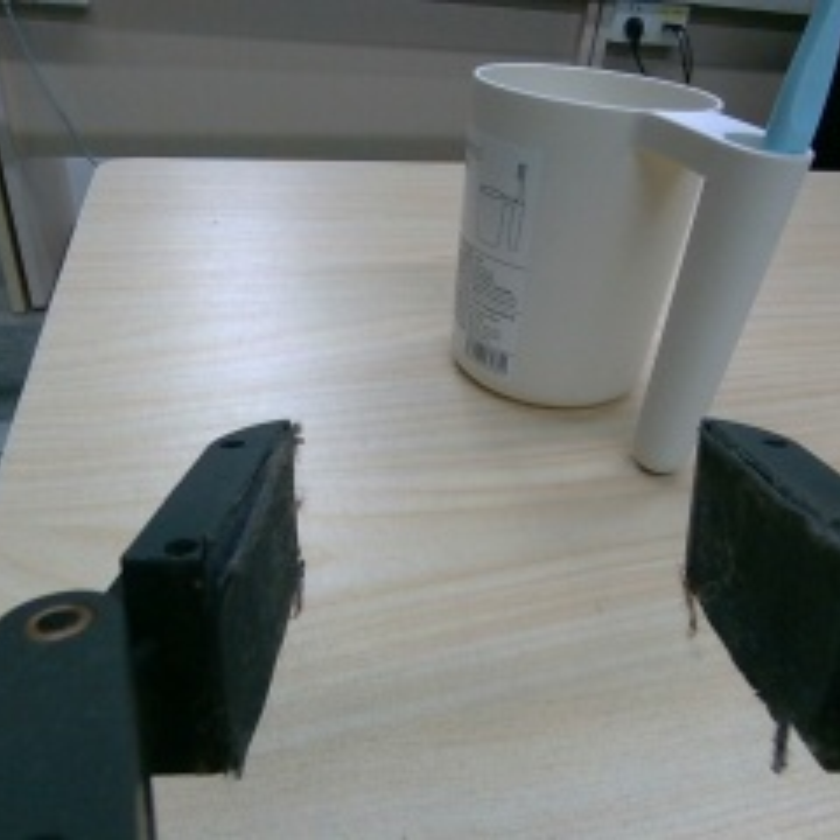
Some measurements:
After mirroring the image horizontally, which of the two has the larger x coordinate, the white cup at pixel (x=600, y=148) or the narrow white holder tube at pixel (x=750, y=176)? the white cup
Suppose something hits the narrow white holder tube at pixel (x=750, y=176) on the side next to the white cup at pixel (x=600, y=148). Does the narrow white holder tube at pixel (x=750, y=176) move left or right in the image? right
